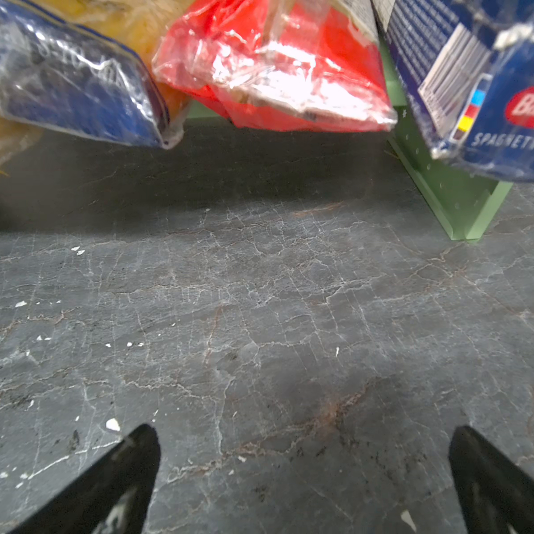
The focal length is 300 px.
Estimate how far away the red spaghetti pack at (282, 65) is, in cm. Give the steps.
True size: about 7.9 cm
Endpoints: (153, 65), (381, 65)
Size in the image = 381 - 153 = 228 px
Distance = focal length * true size / size in the image = 300 * 7.9 / 228 = 10.4 cm
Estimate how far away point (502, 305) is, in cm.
22.0
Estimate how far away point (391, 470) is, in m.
0.155
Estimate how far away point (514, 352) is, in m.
0.197
